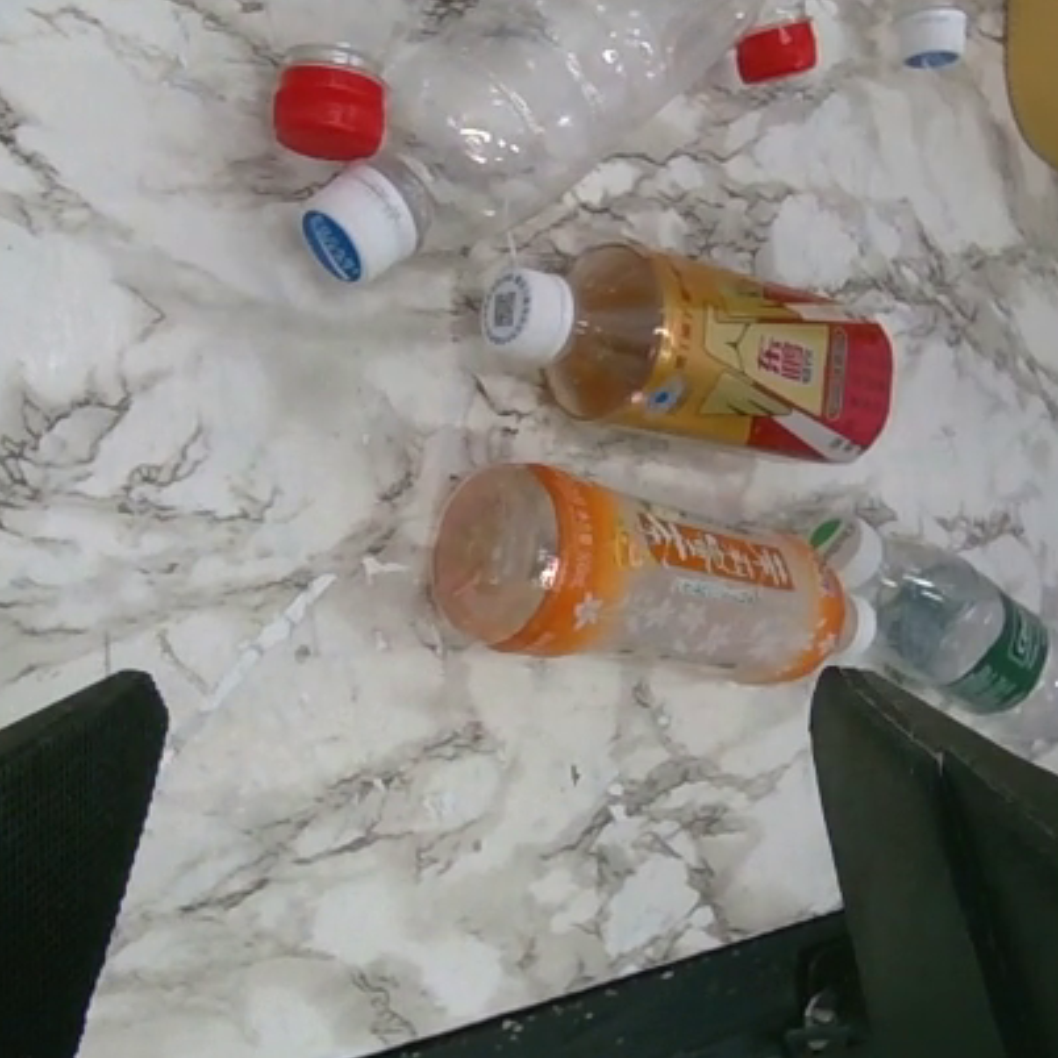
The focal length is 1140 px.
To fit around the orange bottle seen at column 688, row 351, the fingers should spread 6.1 centimetres.
